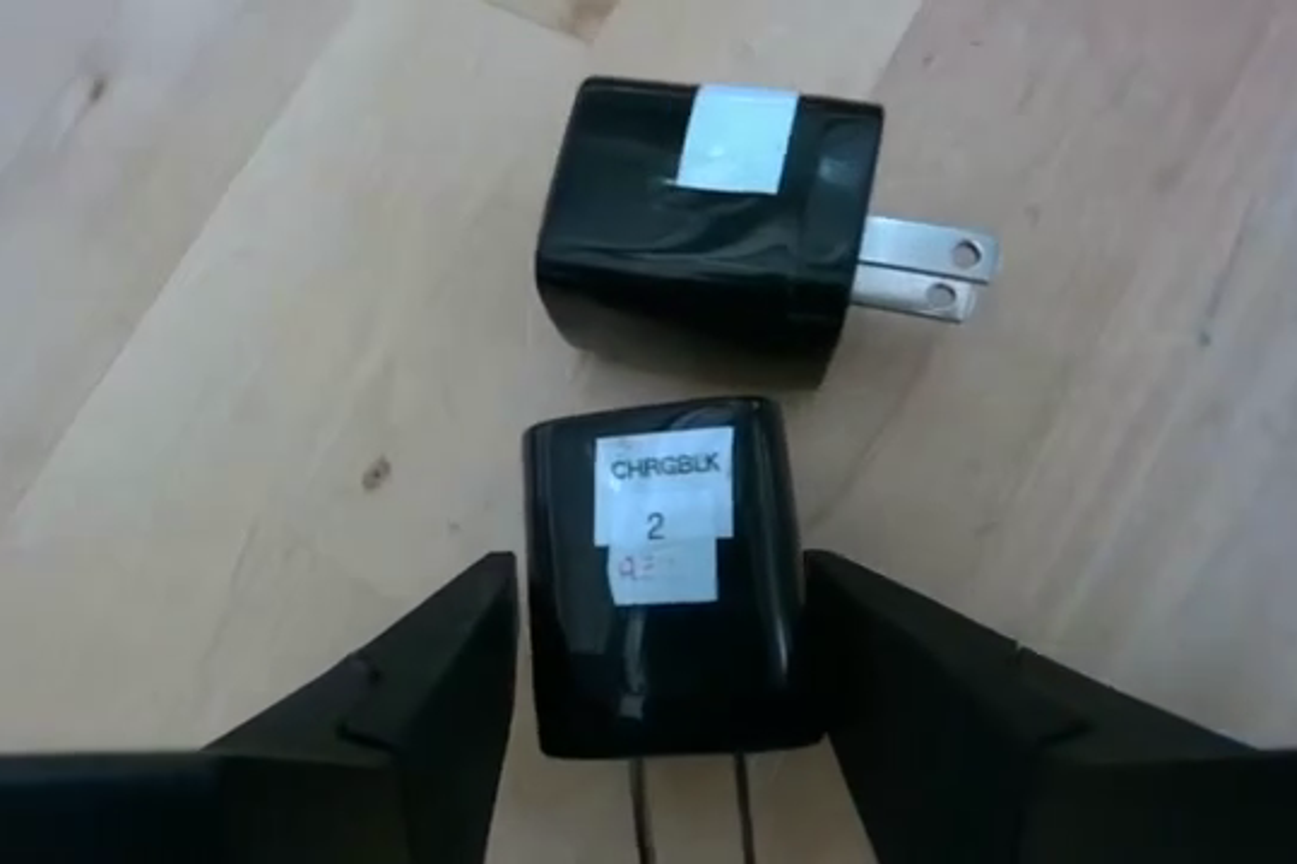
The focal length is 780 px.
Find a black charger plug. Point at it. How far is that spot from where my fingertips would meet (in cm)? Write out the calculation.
Where the fingertips would meet: at (653, 577), depth ≈ 11.0 cm
Black charger plug: at (711, 239), depth ≈ 9.3 cm
Ahead = object depth − fingertip depth = 9.3 − 11.0 = -1.7 cm
Right of the fingertips ≈ 0.5 cm
Down from the fingertips ≈ -4.3 cm
Total distance = √(ahead² + right² + down²) = √((-1.7)² + 0.5² + (-4.3)²) = 4.7 cm
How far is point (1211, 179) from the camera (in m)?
0.116
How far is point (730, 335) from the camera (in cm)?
10.0
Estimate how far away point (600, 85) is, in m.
0.100
